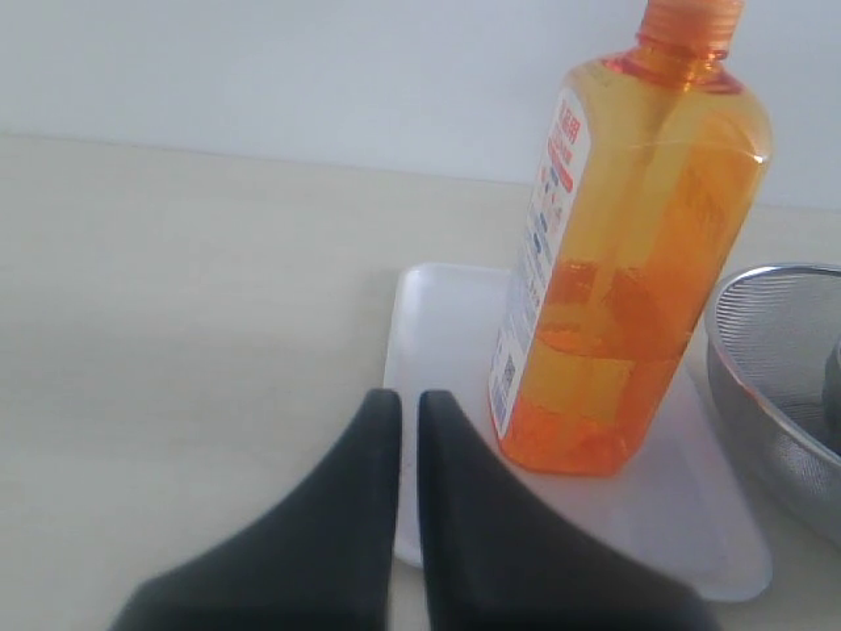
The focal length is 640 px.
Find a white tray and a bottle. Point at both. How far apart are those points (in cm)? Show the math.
White tray: pixel (673, 512), depth ≈ 33.1 cm
Bottle: pixel (659, 154), depth ≈ 23.2 cm
Gap in the image plane ≈ 16.7 cm
Depth gap = 33.1 - 23.2 = 9.9 cm
Straight-line distance = √(gap in the image plane² + depth gap²) = √(16.7² + 9.9²) = 19.4 cm
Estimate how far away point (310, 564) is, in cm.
6.0
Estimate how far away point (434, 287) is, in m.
0.48
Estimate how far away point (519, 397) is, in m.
0.31
